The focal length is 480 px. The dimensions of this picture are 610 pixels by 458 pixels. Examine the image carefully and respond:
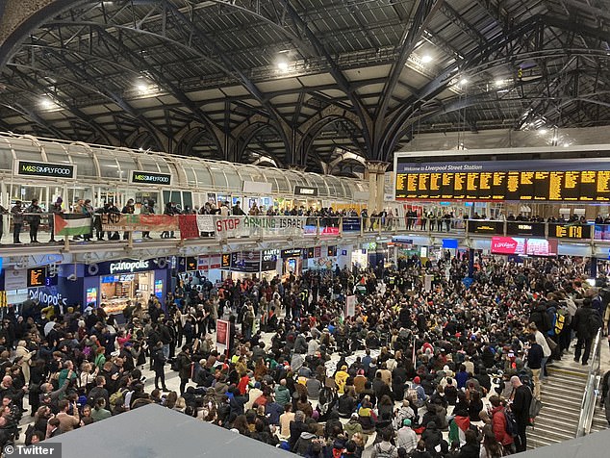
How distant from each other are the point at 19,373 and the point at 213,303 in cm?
996

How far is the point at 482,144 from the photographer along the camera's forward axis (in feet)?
143

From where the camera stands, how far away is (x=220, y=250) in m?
20.2

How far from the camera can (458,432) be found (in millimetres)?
9984

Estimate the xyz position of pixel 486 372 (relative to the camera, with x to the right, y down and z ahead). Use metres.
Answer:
(4.79, 3.80, 12.62)

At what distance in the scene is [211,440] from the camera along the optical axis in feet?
6.10

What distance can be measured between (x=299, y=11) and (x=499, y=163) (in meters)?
13.0

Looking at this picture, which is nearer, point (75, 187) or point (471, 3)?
point (75, 187)

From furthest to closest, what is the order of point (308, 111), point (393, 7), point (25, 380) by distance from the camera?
point (308, 111) → point (393, 7) → point (25, 380)

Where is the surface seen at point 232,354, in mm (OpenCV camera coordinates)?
(-2174, 3758, 14320)

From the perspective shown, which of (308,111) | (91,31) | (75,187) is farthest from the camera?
(308,111)

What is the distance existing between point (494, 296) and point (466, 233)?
5.24m

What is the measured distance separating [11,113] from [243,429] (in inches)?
2093

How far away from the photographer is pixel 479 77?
32.6 meters

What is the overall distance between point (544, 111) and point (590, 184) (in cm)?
1992

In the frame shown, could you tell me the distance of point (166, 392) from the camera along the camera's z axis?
1299cm

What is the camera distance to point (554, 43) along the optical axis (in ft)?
103

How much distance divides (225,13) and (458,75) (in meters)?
14.1

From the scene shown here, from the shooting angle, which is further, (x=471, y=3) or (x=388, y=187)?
(x=388, y=187)

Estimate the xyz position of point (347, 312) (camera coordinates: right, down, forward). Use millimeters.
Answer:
(1767, 3435, 19750)

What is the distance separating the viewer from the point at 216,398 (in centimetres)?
1017

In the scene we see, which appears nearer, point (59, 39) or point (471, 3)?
point (471, 3)

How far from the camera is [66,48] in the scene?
2867 centimetres
